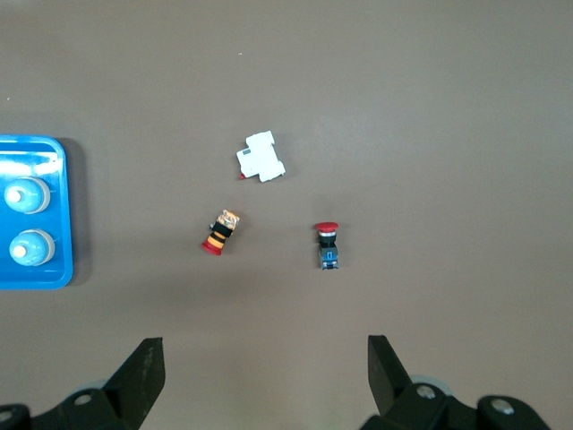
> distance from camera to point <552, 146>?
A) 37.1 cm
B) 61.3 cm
B
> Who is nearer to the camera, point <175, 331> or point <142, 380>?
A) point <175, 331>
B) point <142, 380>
B
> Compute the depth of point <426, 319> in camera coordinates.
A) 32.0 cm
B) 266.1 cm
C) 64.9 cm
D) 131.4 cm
C
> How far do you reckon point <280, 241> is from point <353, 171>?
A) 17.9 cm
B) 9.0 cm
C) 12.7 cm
A
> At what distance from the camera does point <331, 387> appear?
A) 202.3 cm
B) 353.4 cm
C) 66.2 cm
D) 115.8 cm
C
